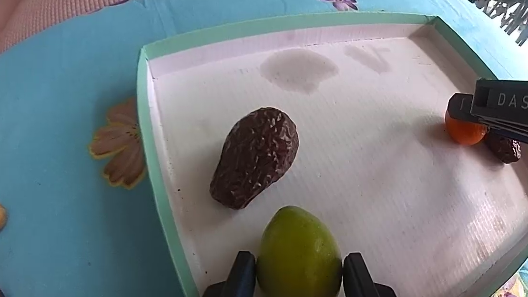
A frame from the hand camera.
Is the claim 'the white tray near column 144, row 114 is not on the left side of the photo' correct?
No
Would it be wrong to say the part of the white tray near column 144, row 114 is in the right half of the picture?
Yes
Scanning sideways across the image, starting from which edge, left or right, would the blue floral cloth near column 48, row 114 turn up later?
Right
